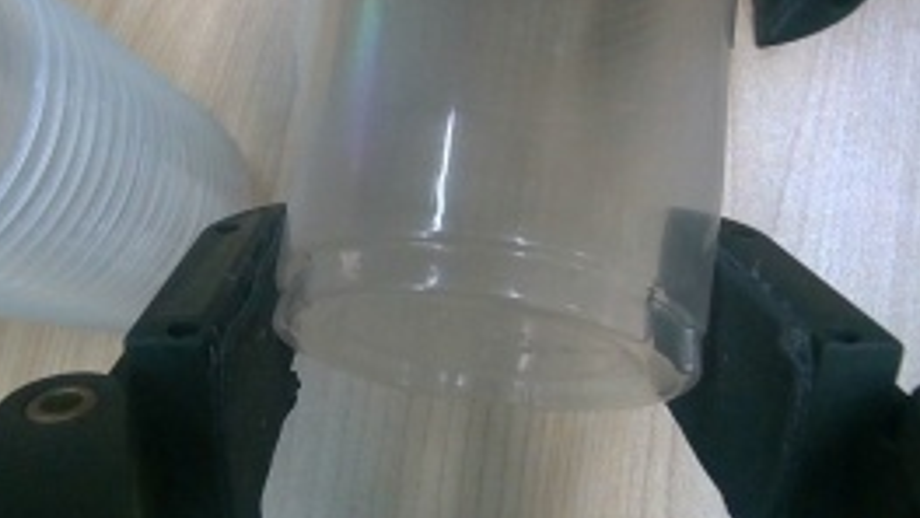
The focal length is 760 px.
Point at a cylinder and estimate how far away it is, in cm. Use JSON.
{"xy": [505, 152], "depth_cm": 7.7}
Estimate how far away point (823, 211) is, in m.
0.187
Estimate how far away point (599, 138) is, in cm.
7.9
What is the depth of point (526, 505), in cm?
18.6
